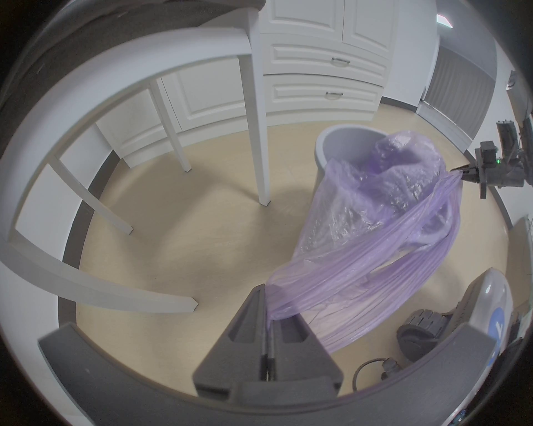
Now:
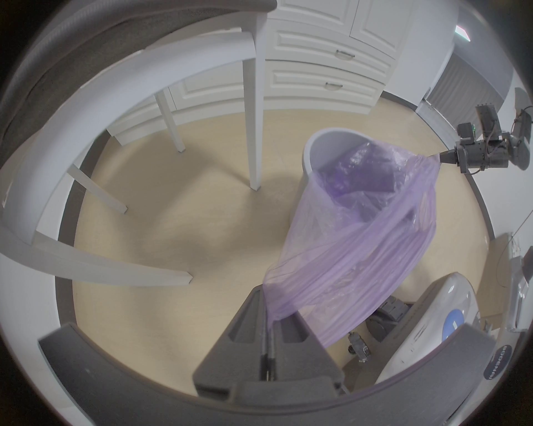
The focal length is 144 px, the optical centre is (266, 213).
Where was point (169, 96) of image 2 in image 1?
[173, 116]
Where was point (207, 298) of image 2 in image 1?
[215, 327]
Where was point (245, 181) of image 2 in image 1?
[254, 196]
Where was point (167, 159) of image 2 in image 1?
[173, 180]
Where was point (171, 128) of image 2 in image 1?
[177, 148]
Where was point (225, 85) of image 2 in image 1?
[227, 104]
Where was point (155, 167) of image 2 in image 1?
[162, 187]
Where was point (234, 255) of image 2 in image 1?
[245, 278]
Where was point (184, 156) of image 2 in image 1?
[190, 175]
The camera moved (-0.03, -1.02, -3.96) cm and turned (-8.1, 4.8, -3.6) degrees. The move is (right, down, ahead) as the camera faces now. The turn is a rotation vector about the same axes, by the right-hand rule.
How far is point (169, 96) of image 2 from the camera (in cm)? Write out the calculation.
In image 1: (173, 116)
Lens distortion: too large to triangulate
Depth by eye ~ 44.3 cm
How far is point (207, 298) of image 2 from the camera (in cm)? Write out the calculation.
In image 1: (215, 327)
Lens distortion: too large to triangulate
Depth by eye ~ 31.5 cm
